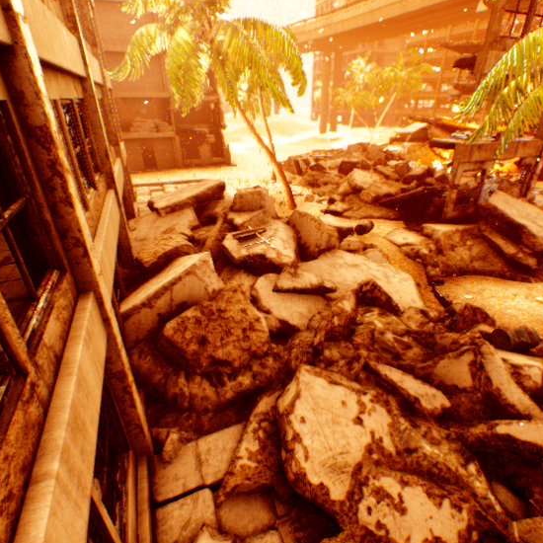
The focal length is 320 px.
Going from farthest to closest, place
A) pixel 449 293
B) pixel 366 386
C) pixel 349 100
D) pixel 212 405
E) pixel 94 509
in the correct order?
pixel 349 100 → pixel 449 293 → pixel 212 405 → pixel 366 386 → pixel 94 509

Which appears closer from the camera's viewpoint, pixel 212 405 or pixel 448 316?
pixel 212 405

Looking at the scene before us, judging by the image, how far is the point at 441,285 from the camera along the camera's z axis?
11605mm

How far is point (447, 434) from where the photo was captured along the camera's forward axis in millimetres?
5282

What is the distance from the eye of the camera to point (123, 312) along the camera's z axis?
6.28 metres

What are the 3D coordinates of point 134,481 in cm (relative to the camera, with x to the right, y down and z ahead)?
(-193, 297, 463)

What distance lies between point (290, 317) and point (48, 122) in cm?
565

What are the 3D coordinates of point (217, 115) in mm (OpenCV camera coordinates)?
(-5406, -15901, 31978)

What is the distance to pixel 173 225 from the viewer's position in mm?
11266

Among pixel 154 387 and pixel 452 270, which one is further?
pixel 452 270

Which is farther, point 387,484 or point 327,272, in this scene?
point 327,272

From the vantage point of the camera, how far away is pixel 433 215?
48.4 ft

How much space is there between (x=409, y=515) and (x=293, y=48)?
56.0 feet

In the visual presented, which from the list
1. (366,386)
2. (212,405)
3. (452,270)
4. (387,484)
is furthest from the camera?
(452,270)

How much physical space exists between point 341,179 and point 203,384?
18476mm

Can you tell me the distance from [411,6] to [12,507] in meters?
55.5

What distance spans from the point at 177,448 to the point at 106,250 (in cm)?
347

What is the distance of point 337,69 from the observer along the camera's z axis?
65.6 meters

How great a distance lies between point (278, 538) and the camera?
14.4 ft

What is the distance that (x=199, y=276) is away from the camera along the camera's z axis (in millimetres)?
6144

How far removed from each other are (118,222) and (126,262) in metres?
1.58

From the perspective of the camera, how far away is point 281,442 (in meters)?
4.86

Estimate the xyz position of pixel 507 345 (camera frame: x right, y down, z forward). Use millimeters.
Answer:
(5486, 1698, 7130)
